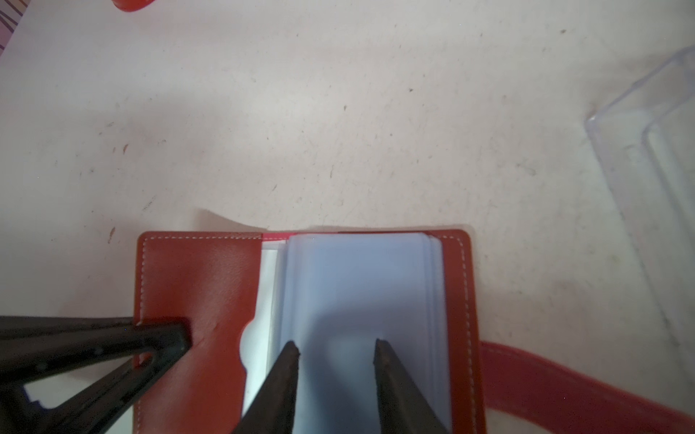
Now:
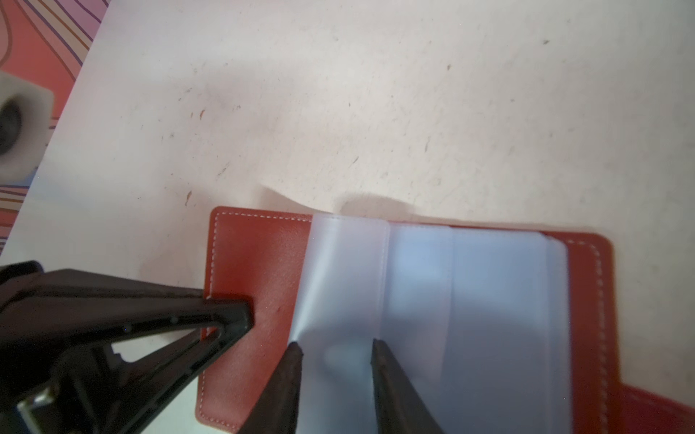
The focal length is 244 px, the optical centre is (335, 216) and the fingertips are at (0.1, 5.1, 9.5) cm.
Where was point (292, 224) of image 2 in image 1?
[226, 243]
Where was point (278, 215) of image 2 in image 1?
[211, 235]
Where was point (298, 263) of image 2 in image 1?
[233, 280]
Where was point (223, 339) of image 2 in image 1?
[157, 364]
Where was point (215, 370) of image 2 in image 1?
[152, 398]
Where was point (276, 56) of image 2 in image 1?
[200, 93]
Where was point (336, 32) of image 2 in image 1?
[254, 74]
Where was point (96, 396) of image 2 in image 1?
out of view
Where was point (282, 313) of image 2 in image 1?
[220, 329]
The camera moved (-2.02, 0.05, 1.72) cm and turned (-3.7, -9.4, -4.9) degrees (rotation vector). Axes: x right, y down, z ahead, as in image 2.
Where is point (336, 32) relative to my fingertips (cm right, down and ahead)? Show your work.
Match in image 1: (254, 74)
Lens distortion: small
With the camera's turn undone = (254, 74) rotated by (3.7, 9.4, 4.9) degrees = (307, 53)
Parallax in x = 307 - 336 = -29 px
Pixels from centre = 307 - 335 = -28 px
Depth = (focal length × move right - pixels from centre × move ahead) / parallax = (244 × (-2.02) - (-28) × 1.72) / (-29) = (-492.88 - (-48.16)) / (-29) = -444.72 / (-29) = 15.3 cm
Right of the camera ≈ 0.1 cm
Down from the camera ≈ -10.9 cm
From the fingertips = (right, down, depth) - fingertips = (0.1, -10.9, 15.3) - (0.1, 5.1, 9.5) = (0.0, -16.0, 5.8) cm
Between the fingers? no
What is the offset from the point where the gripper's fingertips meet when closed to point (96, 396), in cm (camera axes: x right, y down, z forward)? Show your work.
Match in image 1: out of view, so can't triangulate
Depth by eye ≈ 9.3 cm
Right of the camera ≈ -9.1 cm
Down from the camera ≈ 6.4 cm
From the fingertips = (right, down, depth) - fingertips = (-9.1, 6.4, 9.3) - (0.1, 5.1, 9.5) = (-9.2, 1.3, -0.2) cm
Between the fingers? no
